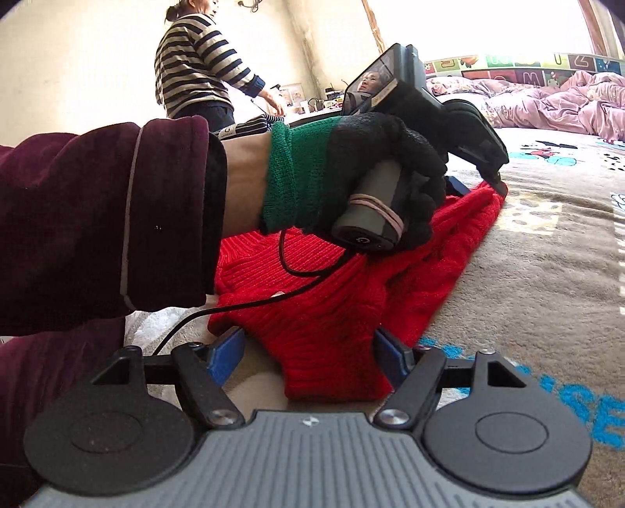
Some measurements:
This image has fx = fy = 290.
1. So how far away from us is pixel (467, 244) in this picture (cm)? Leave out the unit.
22.5
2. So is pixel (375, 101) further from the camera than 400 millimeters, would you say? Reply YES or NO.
NO
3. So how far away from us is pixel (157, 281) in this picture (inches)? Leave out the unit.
5.1
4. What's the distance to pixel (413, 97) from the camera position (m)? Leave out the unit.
0.171
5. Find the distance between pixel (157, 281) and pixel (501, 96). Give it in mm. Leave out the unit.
1623
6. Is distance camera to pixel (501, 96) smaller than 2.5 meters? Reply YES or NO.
YES
